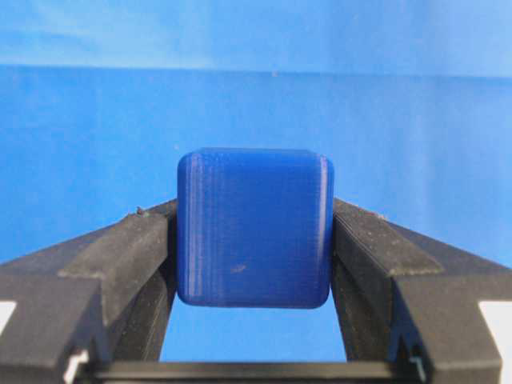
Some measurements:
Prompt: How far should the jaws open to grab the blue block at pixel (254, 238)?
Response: Roughly 4 cm

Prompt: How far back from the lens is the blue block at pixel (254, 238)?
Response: Roughly 13 cm

